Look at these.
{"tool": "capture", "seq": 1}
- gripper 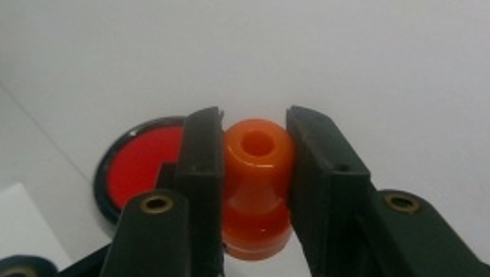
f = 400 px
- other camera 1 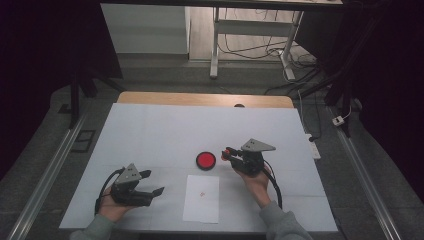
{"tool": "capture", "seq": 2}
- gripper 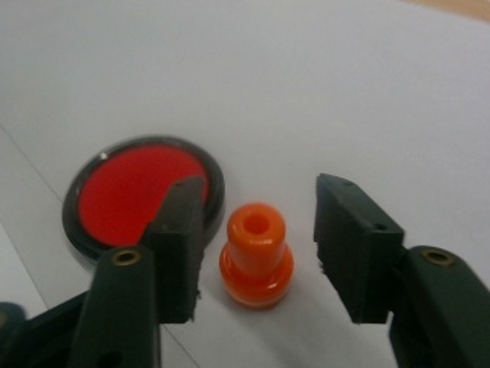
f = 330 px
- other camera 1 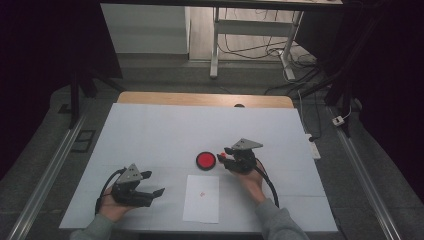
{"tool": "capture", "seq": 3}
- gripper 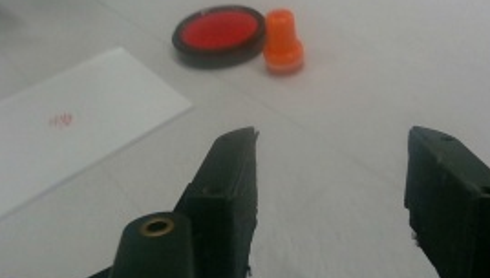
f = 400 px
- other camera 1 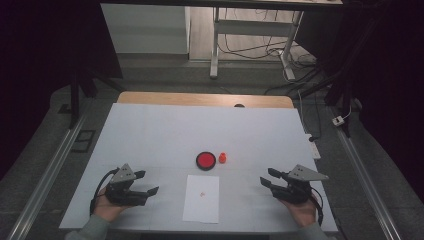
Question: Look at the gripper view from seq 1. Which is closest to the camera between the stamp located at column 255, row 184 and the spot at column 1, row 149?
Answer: stamp located at column 255, row 184

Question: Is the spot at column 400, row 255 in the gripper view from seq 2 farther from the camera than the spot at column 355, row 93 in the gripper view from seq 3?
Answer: No.

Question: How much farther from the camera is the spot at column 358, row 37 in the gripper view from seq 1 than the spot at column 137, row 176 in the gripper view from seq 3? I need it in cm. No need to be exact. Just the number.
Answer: 5

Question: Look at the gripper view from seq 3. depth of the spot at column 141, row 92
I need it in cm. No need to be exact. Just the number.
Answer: 27

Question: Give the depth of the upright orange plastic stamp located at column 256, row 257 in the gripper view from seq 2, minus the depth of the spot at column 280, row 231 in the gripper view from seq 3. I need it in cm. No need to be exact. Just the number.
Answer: -7

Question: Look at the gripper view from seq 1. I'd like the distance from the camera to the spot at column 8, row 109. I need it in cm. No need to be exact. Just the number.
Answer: 24

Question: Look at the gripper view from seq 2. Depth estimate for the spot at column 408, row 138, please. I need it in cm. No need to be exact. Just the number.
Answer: 17

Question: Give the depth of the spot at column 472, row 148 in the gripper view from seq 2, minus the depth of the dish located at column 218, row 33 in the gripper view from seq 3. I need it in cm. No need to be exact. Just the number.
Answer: -12

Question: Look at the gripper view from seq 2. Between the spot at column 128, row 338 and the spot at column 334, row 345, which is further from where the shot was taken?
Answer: spot at column 334, row 345

